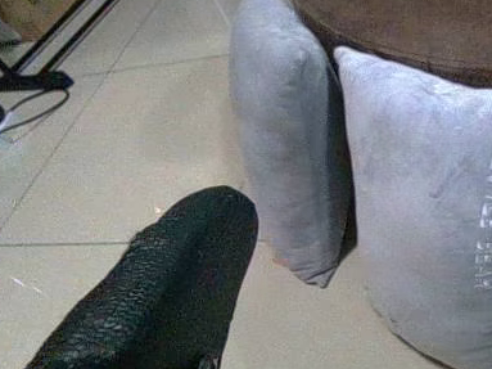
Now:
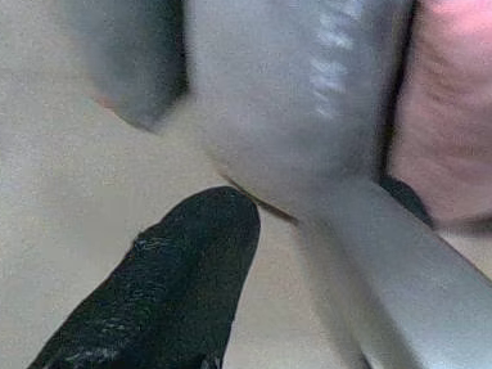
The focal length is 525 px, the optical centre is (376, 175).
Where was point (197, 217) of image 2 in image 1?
on the gripper
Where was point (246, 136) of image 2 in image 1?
[413, 304]
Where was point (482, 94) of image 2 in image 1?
out of view
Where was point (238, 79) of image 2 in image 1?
[405, 256]
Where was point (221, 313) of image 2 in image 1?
on the gripper
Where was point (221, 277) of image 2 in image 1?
on the gripper
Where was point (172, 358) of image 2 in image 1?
on the gripper
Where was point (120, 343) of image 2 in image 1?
on the gripper
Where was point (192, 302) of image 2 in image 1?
on the gripper
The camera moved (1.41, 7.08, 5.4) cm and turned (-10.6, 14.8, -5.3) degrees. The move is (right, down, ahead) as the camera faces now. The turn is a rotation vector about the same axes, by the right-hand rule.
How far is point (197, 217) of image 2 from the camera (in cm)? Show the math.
Same point in image 1: it moves with the camera, so can't triangulate
Depth ≈ 8.2 cm
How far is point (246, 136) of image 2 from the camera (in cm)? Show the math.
Same point in image 1: (413, 304)
Lens distortion: small
With the camera's turn undone = (413, 304) rotated by (10.6, -14.8, 5.3) degrees = (269, 202)
Disparity in y = 202 − 136 = 66 px
Pixels from centre = 202 − 175 = 27 px
Depth = (focal length × move down − pixels from centre × move ahead) ÷ disparity = (525 × 7.08 − 27 × 5.4) ÷ 66 = (3717 − 145.8) ÷ 66 = 3571.2 ÷ 66 = 54.1 cm
